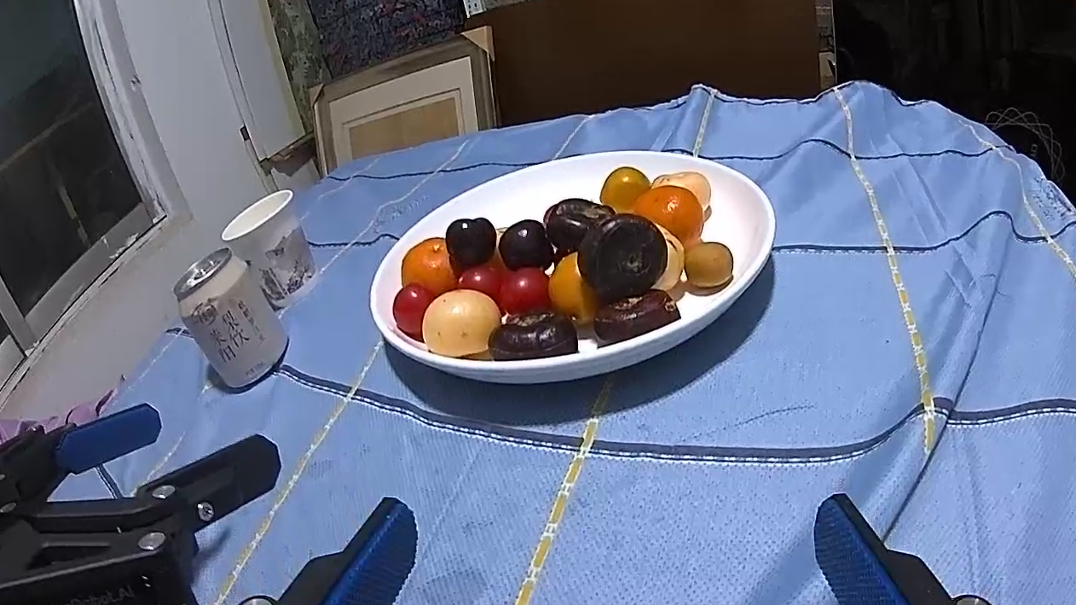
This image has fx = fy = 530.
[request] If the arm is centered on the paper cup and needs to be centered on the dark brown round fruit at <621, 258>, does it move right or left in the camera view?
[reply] right
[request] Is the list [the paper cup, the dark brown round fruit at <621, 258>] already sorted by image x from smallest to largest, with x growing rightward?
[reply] yes
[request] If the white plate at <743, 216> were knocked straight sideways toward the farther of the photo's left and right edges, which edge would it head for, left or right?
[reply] left
